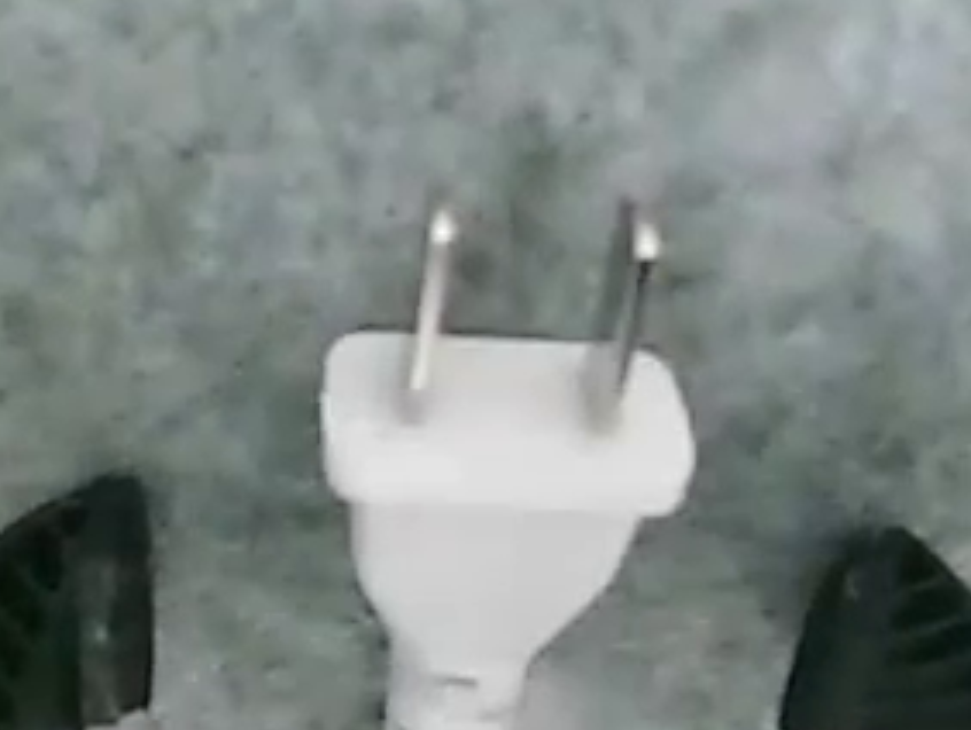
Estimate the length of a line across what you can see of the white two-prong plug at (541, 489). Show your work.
True size ~ 2.3 cm
Endpoints: (353, 525), (688, 462)
Apparent size = sqrt((688 - 353)**2 + (525 - 462)**2) = 341 px
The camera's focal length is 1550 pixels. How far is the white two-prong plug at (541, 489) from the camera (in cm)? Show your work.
Distance = focal length * true size / apparent size = 1550 * 2.3 / 341 = 10.5 cm
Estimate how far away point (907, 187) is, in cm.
10.6
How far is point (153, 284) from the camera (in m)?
0.111
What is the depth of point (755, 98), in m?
0.104
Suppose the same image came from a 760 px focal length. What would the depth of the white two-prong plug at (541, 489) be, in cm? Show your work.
Distance = focal length * true size / apparent size = 760 * 2.3 / 341 = 5.1 cm
